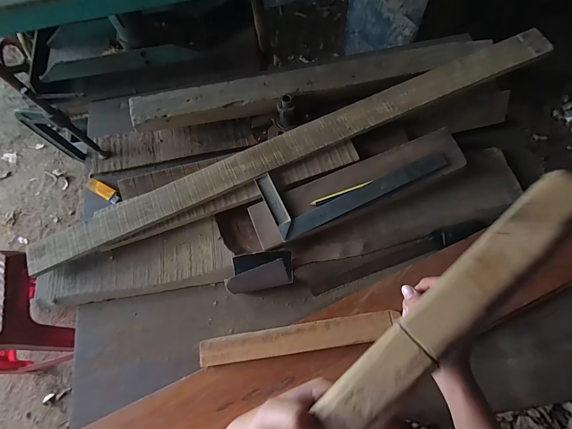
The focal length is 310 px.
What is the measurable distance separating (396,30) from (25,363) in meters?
1.94

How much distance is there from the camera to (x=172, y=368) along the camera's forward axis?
0.51 meters

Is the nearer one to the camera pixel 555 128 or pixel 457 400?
pixel 457 400

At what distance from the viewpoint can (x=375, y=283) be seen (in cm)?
52.3

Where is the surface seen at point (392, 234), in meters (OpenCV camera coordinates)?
(0.179, 0.033, 0.528)

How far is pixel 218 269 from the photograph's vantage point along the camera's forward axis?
21.07 inches

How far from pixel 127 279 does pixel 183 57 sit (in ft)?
1.50

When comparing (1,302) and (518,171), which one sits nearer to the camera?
(1,302)

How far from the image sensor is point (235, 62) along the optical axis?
0.68 metres

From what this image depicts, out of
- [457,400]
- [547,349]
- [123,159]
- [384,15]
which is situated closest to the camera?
[457,400]

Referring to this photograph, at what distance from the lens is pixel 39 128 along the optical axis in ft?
1.84

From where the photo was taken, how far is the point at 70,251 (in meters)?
0.53

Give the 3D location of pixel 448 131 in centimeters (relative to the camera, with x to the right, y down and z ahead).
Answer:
(28.3, -14.5, 54.5)

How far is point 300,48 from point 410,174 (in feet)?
4.80

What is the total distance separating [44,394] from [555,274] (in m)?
1.71

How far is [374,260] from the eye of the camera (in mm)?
539

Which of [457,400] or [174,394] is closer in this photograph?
[457,400]

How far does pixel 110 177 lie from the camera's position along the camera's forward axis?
0.63m

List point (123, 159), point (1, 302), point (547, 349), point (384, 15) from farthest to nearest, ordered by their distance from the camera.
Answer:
point (384, 15) > point (1, 302) > point (123, 159) > point (547, 349)

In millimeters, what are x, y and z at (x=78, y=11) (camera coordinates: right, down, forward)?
(-358, -351, 542)

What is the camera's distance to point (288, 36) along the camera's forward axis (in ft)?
5.93

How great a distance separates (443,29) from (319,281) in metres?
1.20

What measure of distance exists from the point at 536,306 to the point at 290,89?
0.55m
